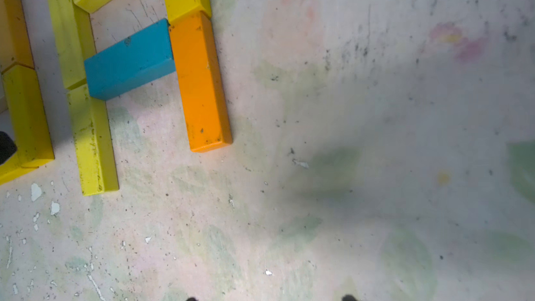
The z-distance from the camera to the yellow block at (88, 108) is 7.6 in.
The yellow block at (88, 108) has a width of 1.3 in.
